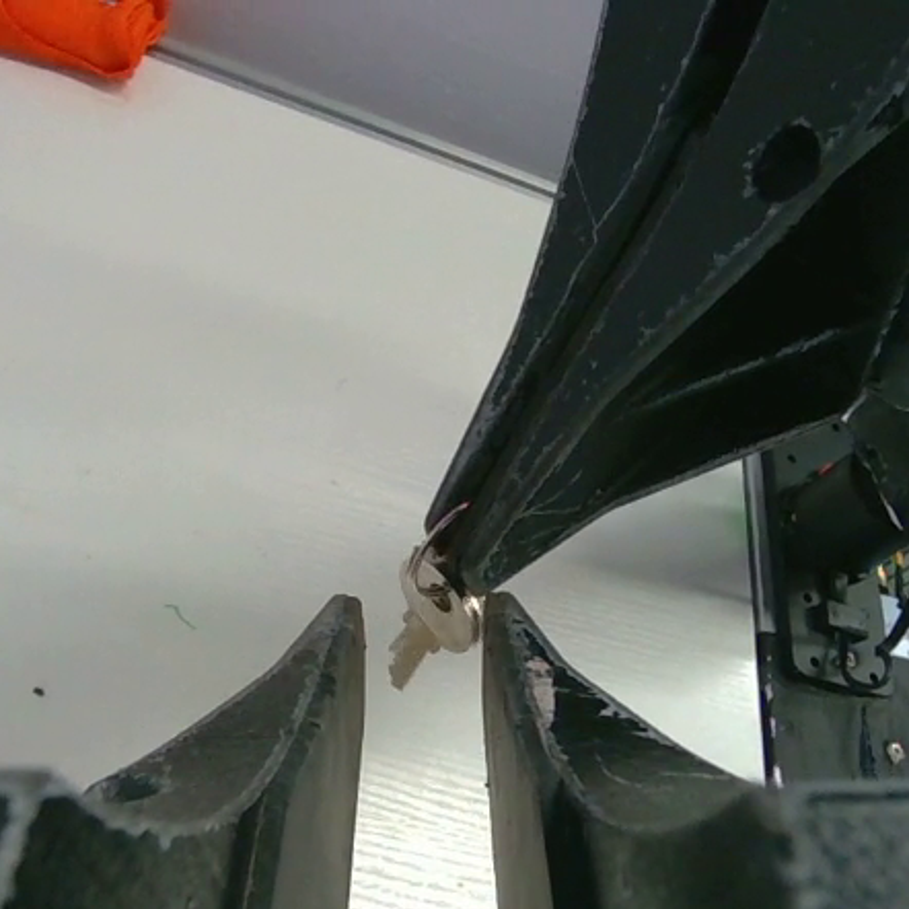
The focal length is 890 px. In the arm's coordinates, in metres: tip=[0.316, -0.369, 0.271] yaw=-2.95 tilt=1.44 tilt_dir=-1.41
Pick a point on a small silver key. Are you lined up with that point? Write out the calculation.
Small silver key: pixel (428, 624)
Where the gripper would land if lowered vertically: (416, 616)
Offset right in the picture ≈ 0.003 m
Offset up in the picture ≈ 0.001 m
Picture right, in the arm's axes = (cos(yaw), sin(yaw)) = (cos(-2.95), sin(-2.95)) = (-0.982, -0.190)
Picture up, in the arm's axes = (-sin(yaw), cos(yaw)) = (0.190, -0.982)
Move = offset right * picture right + offset up * picture up = 0.003 * (-0.982, -0.190) + 0.001 * (0.190, -0.982) = (-0.003, -0.002) m
New position = tip + move = (0.316, -0.369) + (-0.003, -0.002) = (0.313, -0.371) m
Distance to move = sqrt((-0.003)^2 + (-0.002)^2) = 0.004 m
Lined up (within 0.02 m)? 0.004 < 0.02, so yes
